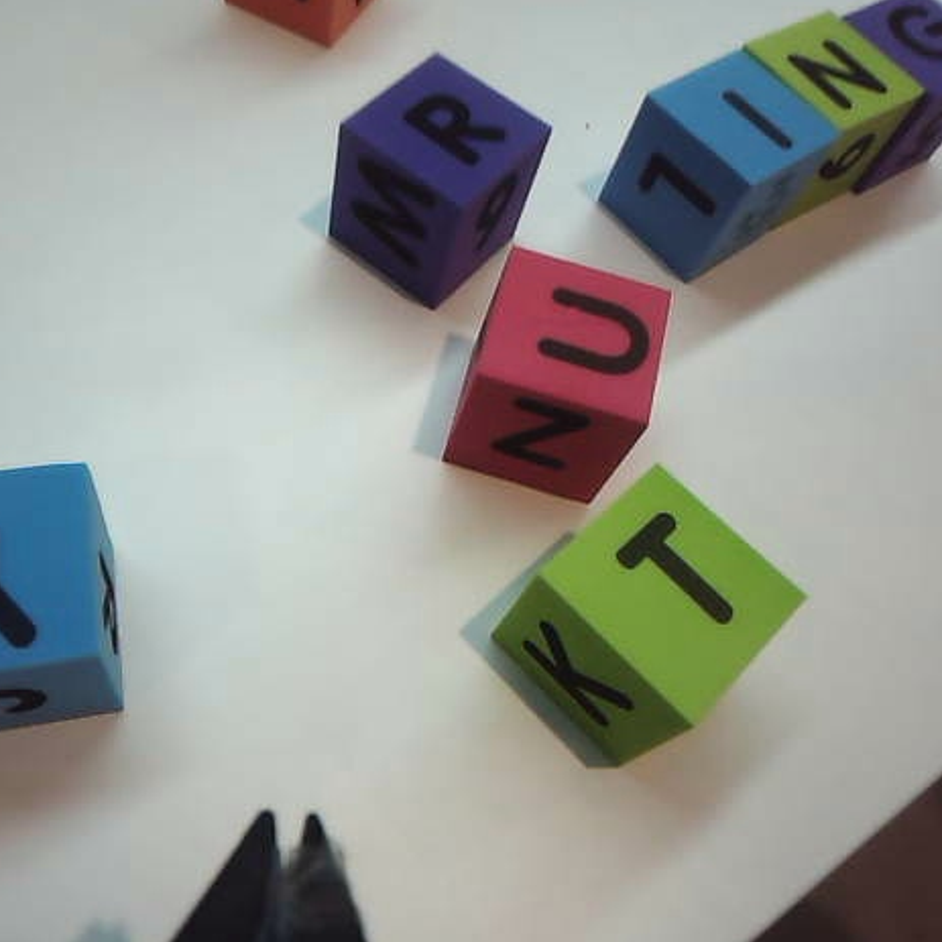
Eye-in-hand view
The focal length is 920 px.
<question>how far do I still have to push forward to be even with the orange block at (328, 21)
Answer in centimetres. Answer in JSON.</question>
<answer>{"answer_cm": 35.3}</answer>
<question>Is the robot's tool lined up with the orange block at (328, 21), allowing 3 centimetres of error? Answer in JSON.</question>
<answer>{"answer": false}</answer>
